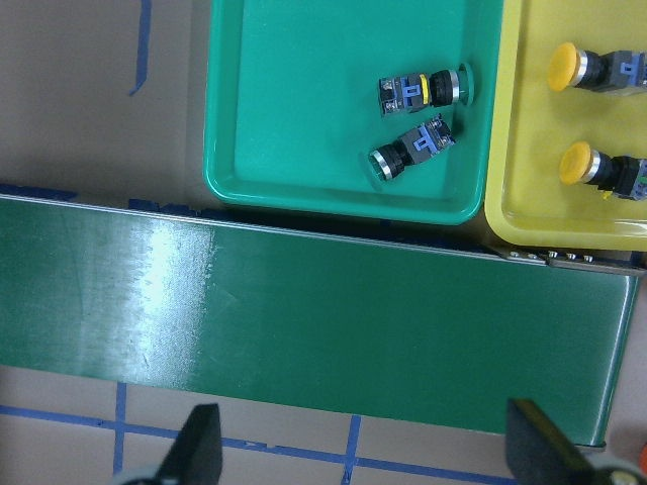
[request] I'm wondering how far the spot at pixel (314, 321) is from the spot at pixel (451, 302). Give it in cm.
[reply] 11.4
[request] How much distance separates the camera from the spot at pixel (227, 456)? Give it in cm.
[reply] 49.7
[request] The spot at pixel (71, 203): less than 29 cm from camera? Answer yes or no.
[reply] no
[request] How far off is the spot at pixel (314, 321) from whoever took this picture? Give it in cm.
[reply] 39.5
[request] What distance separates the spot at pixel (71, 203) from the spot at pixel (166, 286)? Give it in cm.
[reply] 10.5
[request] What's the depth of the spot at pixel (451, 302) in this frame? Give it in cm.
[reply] 38.6
